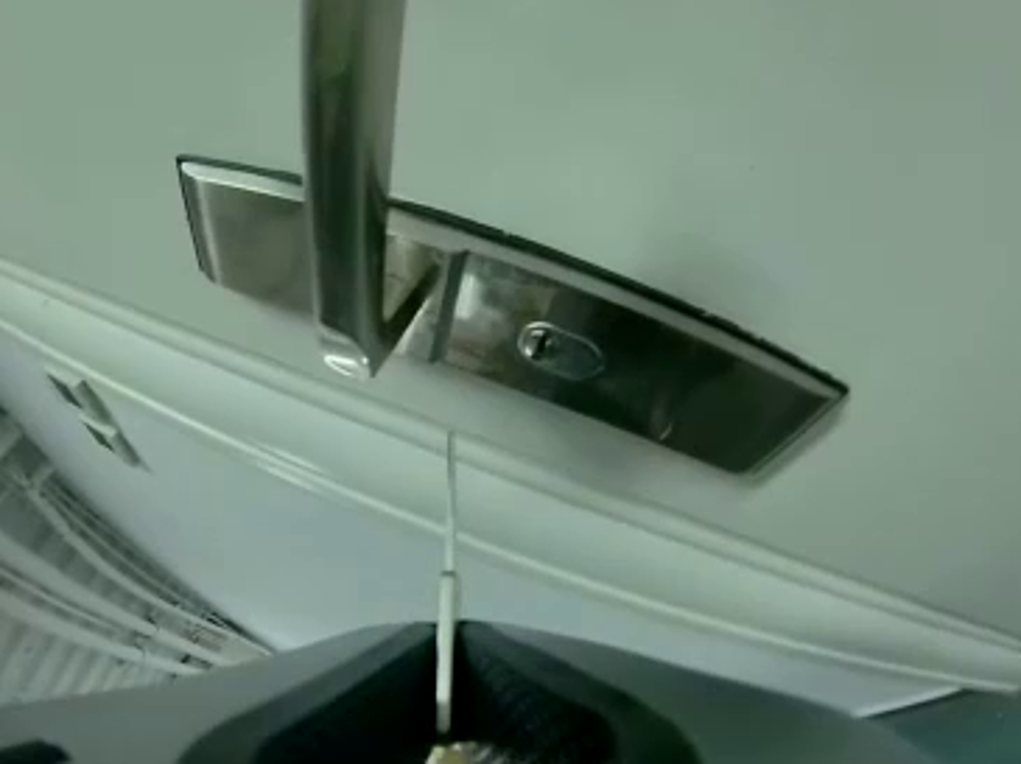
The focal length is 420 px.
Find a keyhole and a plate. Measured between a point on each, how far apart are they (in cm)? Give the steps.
Keyhole: at (541, 348), depth: about 18.0 cm
Plate: at (647, 354), depth: about 16.4 cm
Offset across the image: about 4.2 cm
Depth offset = 18.0 - 16.4 = 1.6 cm
Straight-line distance = sqrt(offset across the image^2 + depth offset^2) = sqrt(4.2^2 + 1.6^2) = 4.5 cm
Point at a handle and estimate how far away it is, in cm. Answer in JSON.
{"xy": [348, 138], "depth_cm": 9.0}
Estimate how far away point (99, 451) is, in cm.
66.3
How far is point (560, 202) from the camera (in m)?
0.144
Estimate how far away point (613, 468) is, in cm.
24.2
